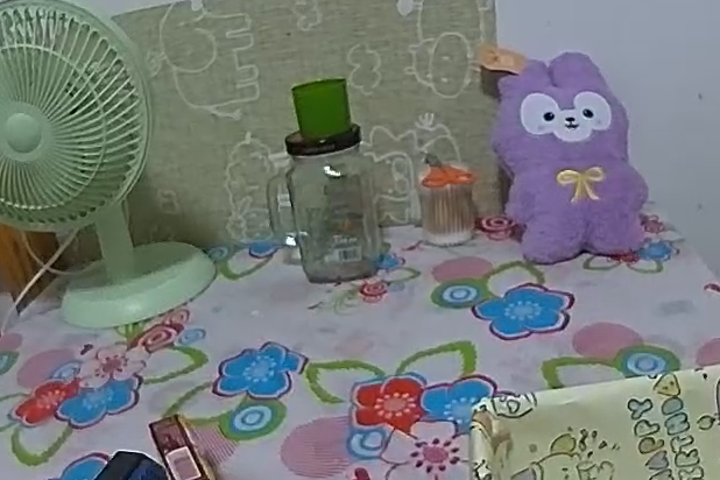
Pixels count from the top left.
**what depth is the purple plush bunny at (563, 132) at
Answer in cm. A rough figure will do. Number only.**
67

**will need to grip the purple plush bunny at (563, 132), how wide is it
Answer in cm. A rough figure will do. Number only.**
12

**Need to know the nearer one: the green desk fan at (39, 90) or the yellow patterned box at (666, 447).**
yellow patterned box

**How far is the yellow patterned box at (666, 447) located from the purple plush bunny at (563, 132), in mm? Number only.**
407

